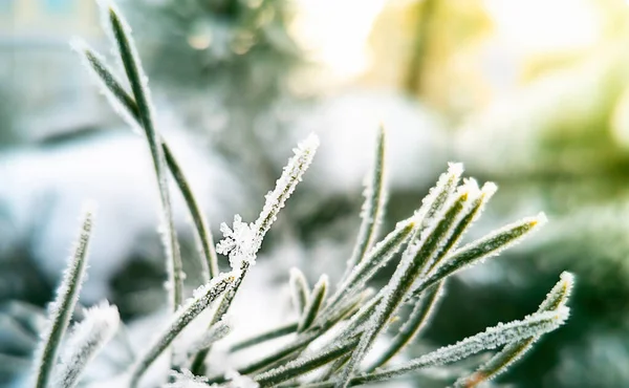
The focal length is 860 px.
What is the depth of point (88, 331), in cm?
8.0
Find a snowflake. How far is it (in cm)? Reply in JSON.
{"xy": [239, 242], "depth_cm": 8.2}
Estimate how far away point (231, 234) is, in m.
0.08
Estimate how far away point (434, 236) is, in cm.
8.3
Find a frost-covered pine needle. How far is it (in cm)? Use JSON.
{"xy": [171, 162], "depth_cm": 10.1}
